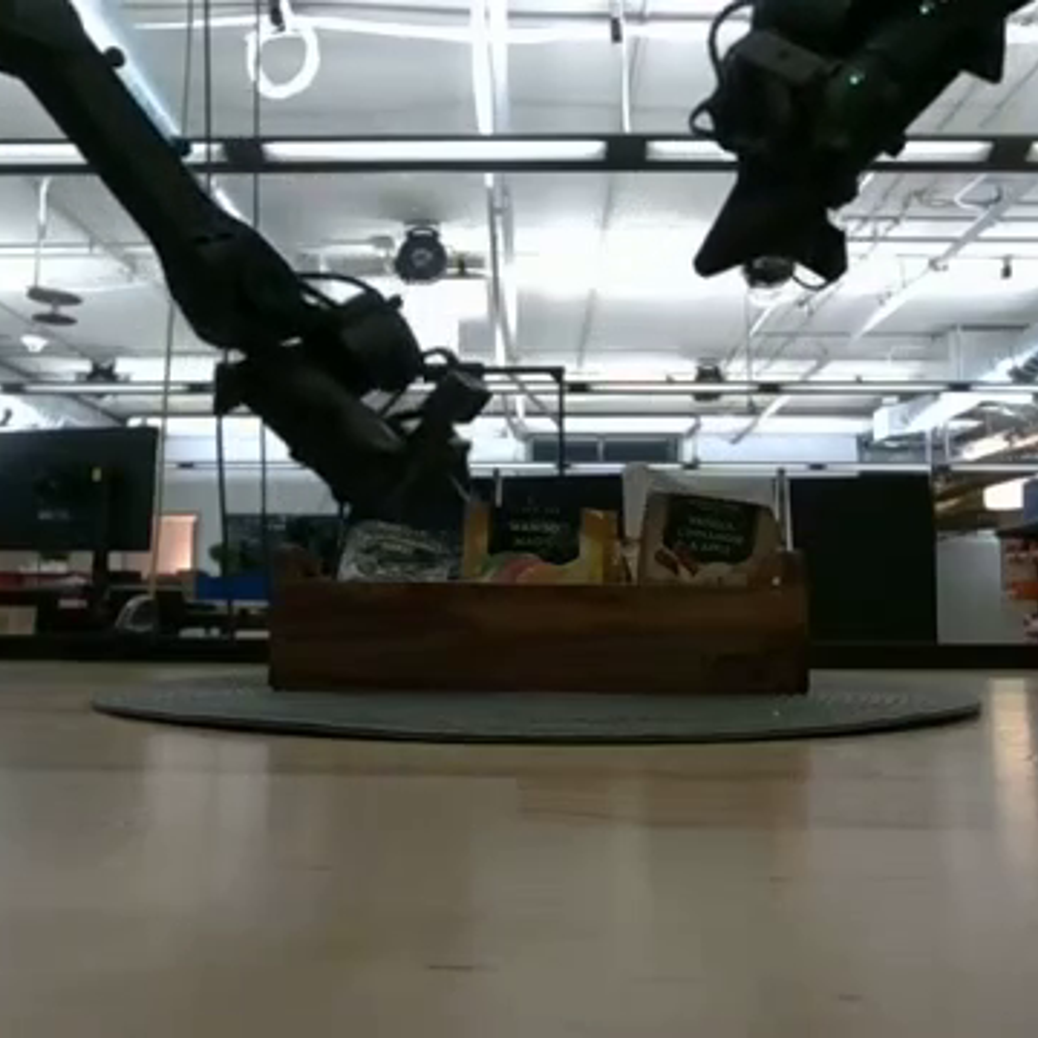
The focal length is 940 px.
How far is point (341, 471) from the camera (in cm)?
61.4
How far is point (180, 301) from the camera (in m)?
0.622
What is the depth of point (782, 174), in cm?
54.5
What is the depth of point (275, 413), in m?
0.627
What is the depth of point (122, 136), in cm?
56.2
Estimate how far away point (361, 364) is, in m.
0.660
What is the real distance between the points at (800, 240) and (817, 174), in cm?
4.1
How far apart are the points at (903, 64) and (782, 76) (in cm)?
10.9
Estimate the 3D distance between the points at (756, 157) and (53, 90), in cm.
41.2
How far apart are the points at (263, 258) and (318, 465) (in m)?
0.138
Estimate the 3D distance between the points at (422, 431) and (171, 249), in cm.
19.3
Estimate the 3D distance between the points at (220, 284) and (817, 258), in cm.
39.7
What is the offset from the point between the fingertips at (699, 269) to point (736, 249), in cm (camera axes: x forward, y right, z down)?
-1.2, 2.0, -0.9
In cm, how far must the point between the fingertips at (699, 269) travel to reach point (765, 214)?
4.9
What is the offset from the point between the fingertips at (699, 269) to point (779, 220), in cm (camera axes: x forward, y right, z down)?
-2.1, 4.4, -2.3
